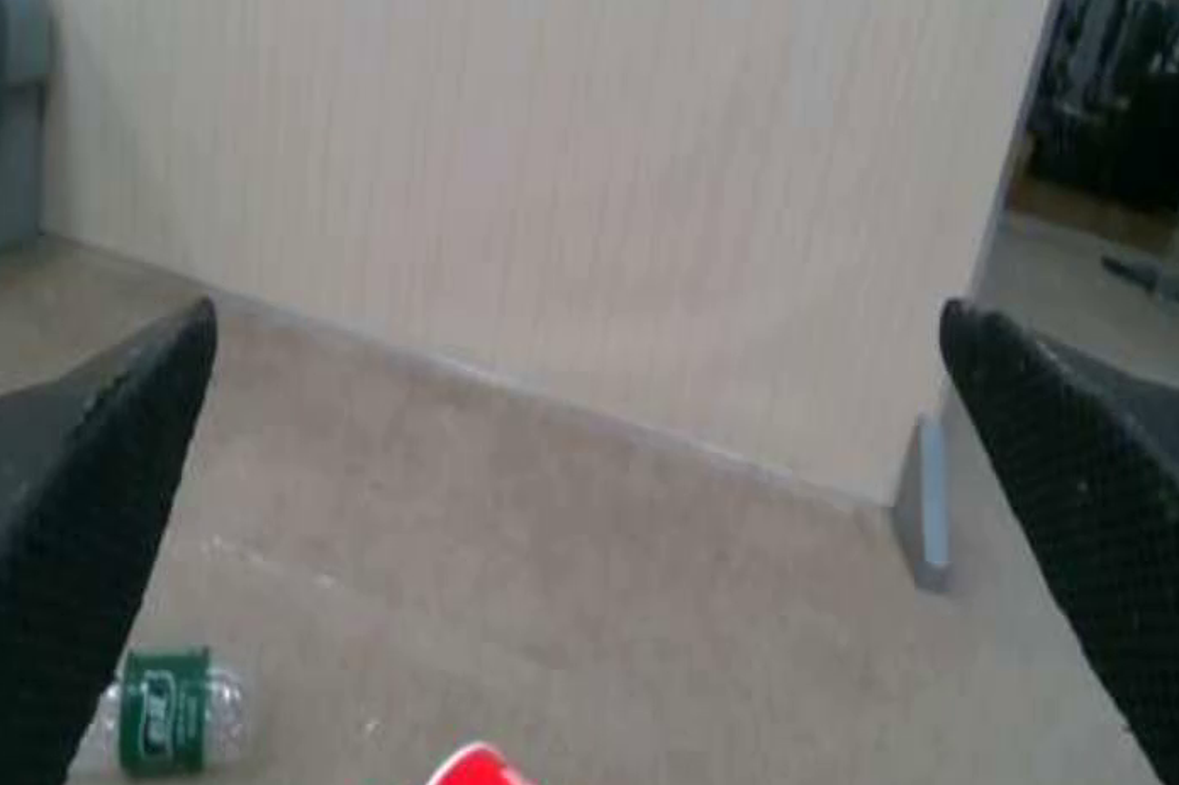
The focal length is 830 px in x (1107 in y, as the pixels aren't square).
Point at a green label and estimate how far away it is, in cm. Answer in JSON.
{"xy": [165, 682], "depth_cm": 55.1}
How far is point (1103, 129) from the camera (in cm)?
468.7
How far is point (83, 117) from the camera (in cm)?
118.0
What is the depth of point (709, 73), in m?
1.016
